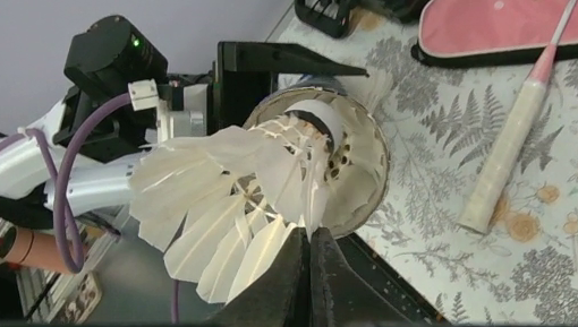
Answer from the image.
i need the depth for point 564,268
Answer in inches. The camera is 16.4in from point 564,268.
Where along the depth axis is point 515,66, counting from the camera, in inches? Estimated at 20.5in.
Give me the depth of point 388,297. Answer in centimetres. Estimated at 51.7cm.
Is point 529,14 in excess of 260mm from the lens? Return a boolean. True
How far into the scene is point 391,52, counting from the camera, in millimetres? 642mm from the camera.
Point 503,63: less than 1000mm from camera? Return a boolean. True
